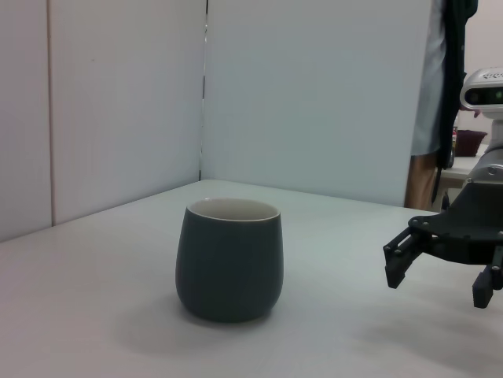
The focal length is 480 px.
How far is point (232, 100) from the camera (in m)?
0.919
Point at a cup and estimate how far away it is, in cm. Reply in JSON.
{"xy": [229, 259], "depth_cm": 37.6}
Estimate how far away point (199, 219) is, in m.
0.378
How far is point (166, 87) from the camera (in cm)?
80.7
